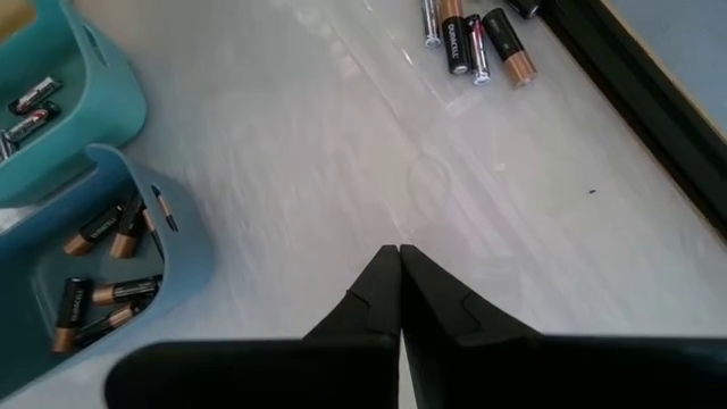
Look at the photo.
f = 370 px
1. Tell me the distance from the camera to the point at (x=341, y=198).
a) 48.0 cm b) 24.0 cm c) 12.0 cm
b)
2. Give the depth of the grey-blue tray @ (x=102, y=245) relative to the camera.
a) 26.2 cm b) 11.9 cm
a)
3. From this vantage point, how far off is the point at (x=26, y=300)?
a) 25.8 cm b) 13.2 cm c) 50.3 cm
a)
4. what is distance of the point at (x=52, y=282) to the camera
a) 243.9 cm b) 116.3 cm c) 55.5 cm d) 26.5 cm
d)
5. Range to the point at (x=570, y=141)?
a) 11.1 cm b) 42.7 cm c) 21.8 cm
c)
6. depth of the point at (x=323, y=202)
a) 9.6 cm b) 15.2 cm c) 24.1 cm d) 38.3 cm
c)
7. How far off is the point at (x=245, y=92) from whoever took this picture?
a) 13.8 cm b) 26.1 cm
b)
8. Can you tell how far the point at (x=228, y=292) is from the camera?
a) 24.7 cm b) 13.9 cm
a)
